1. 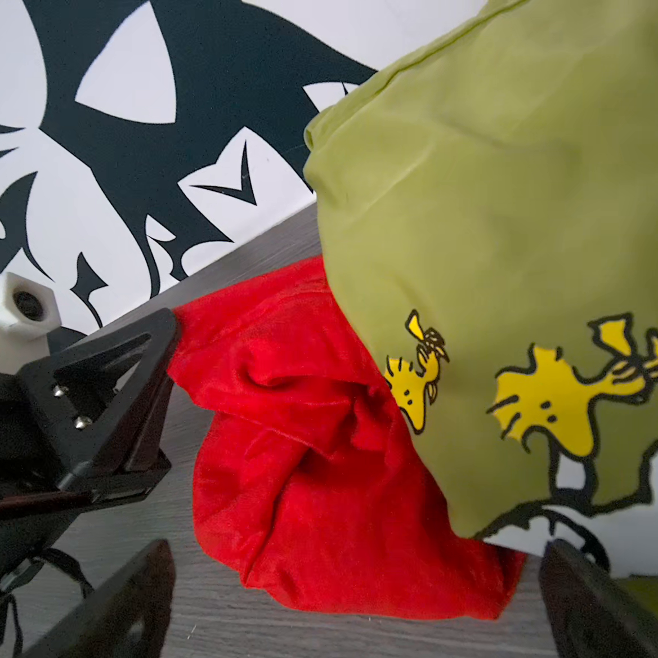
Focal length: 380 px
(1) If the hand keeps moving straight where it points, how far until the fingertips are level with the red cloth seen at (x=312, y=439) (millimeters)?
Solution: 77 mm
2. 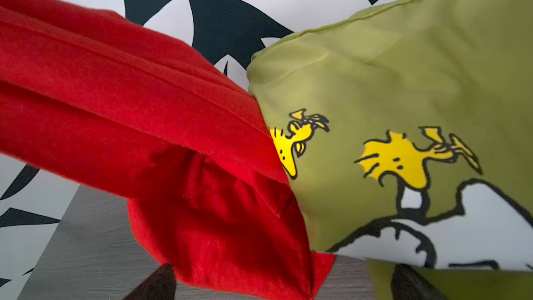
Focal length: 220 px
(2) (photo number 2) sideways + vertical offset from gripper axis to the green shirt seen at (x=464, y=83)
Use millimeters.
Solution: right 128 mm, up 54 mm
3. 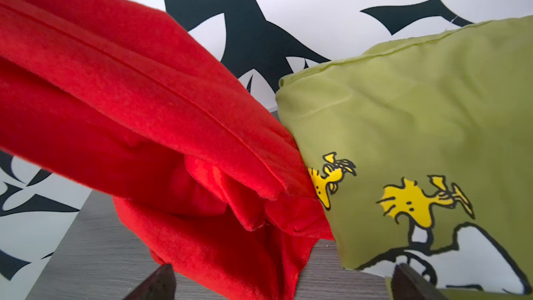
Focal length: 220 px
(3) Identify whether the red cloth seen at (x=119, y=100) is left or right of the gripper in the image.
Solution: left
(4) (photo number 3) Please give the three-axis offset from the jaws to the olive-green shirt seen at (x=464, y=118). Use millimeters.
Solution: right 150 mm, up 24 mm, forward 112 mm
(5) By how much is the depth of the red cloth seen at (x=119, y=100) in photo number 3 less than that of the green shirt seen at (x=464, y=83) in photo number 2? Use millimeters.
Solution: 48 mm
